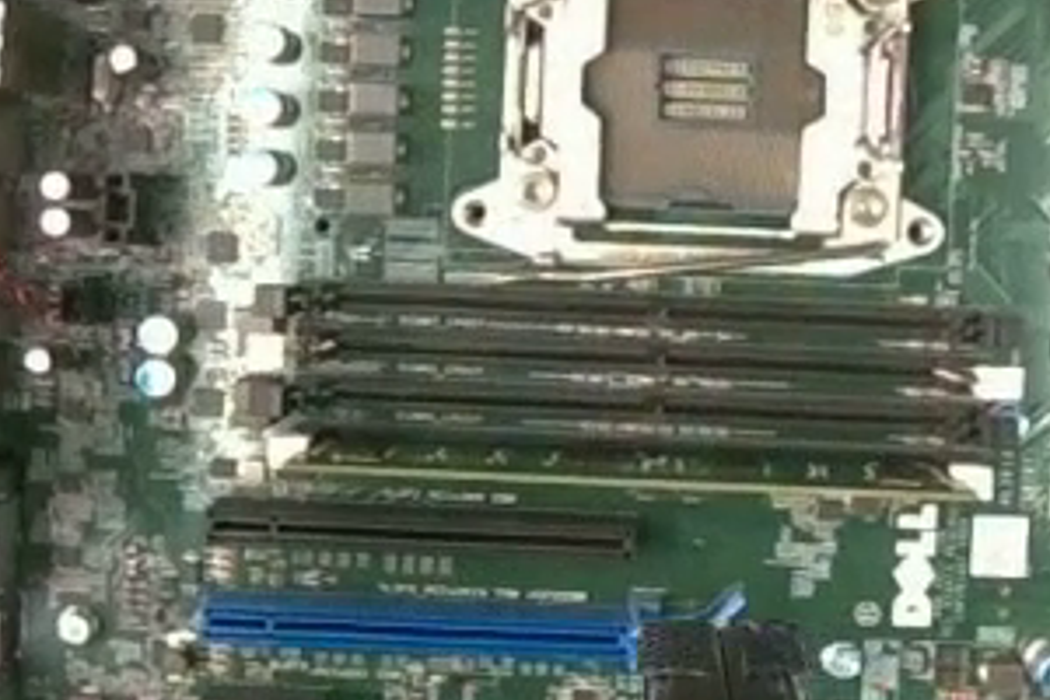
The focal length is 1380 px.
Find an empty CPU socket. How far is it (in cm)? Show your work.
Pixel: (701, 89)
Endpoints: (506, 83), (905, 95)
Size in the image = √((905 − 506)² + (95 − 83)²) = 399 px
Physical size ≈ 8.3 cm
Depth = focal length × physical size ÷ size in the image = 1380 × 8.3 ÷ 399 = 28.7 cm
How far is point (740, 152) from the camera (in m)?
0.291
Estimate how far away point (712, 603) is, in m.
0.295
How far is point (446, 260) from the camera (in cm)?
29.3
